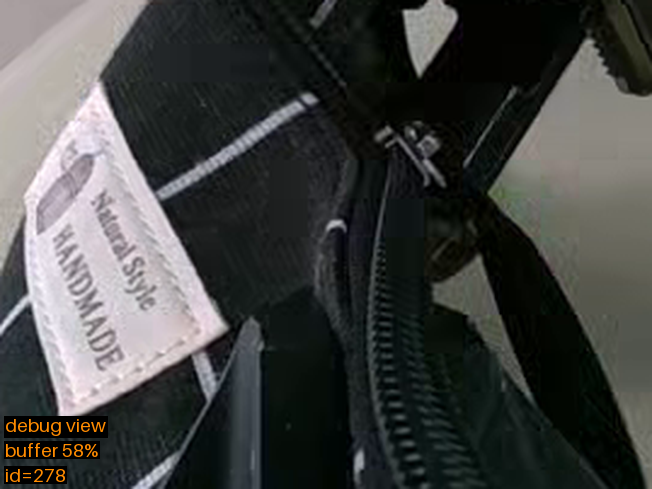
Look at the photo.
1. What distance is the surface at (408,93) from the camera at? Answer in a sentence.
That's 5.7 inches.
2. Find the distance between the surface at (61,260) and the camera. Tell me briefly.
5.6 inches, roughly.
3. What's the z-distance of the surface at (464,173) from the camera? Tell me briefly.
Depth: 5.7 inches.
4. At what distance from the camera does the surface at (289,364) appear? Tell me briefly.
Approximately 3.0 inches.
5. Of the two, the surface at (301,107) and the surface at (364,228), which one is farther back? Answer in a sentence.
The surface at (301,107) is deeper.
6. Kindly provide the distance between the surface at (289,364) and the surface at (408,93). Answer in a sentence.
I get 3.0 inches.
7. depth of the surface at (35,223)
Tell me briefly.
Maybe 6.0 inches.
